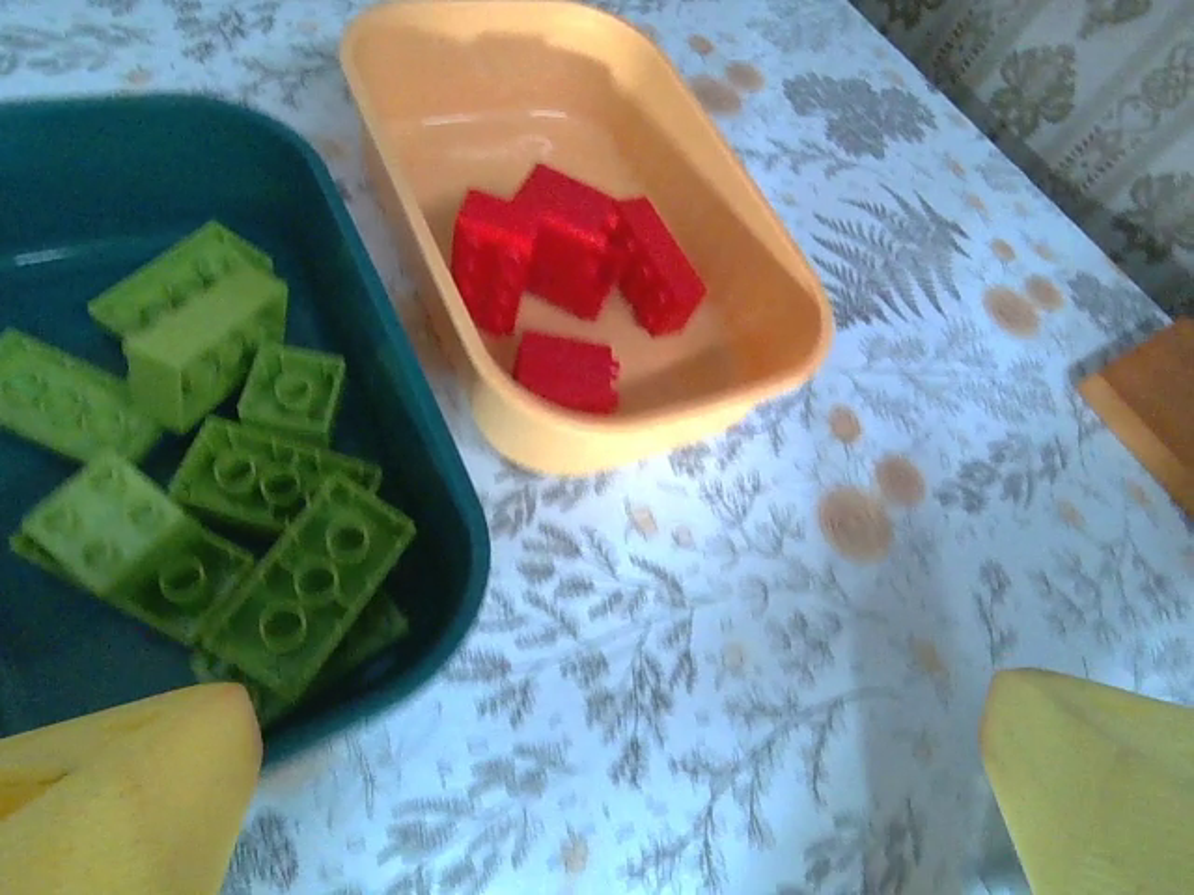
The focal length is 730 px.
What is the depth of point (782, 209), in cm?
44.4
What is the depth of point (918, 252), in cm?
46.1
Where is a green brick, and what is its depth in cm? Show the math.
Position in the image: (71, 409)
Edges: (50, 450), (90, 364)
Span in the image = sqrt((90 - 50)^2 + (450 - 364)^2) = 95 px
Real span: about 3.5 cm
Distance from the camera = focal length * real span / span in the image = 730 * 3.5 / 95 = 26.9 cm
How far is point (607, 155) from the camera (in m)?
0.409
